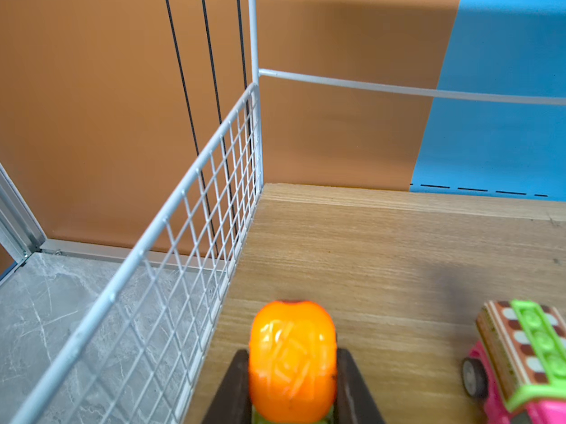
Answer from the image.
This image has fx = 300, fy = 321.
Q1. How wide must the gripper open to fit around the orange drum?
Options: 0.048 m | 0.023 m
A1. 0.023 m

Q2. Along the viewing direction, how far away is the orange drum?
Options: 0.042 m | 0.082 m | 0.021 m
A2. 0.082 m

